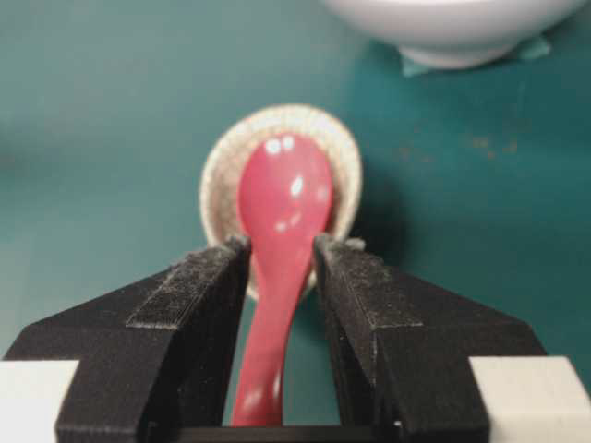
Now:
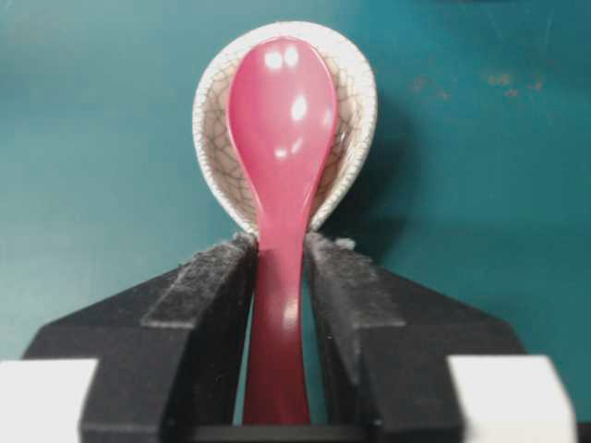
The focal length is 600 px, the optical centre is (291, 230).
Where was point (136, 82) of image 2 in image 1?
[153, 167]
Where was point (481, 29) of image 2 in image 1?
[459, 99]
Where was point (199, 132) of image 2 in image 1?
[206, 207]
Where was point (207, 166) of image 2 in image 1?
[213, 237]
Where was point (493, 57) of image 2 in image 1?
[471, 124]
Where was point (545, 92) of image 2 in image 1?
[519, 152]
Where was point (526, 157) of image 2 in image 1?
[505, 211]
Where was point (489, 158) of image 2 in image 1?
[471, 214]
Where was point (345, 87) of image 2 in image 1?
[334, 161]
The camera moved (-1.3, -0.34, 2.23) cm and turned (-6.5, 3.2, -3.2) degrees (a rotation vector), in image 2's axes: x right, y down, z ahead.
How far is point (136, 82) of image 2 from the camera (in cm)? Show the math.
In image 1: (153, 167)
Lens distortion: small
Corrected for the turn = (153, 167) rotated by (6.5, -3.2, 3.2) degrees = (120, 87)
Parallax in x = 120 − 136 = -16 px
Pixels from centre = 120 − 291 = -171 px
Depth = (focal length × move right − pixels from centre × move ahead) / parallax = (600 × (-1.3) − (-171) × 2.23) / (-16) = (-780 − (-381.33)) / (-16) = -398.67 / (-16) = 24.9 cm
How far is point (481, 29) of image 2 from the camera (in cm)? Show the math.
In image 1: (459, 99)
Lens distortion: small
Corrected for the turn = (459, 99) rotated by (6.5, -3.2, 3.2) degrees = (437, 37)
Parallax in x = 437 − 481 = -44 px
Pixels from centre = 437 − 291 = 146 px
Depth = (focal length × move right − pixels from centre × move ahead) / parallax = (600 × (-1.3) − 146 × 2.23) / (-44) = (-780 − 325.58) / (-44) = -1105.58 / (-44) = 25.1 cm
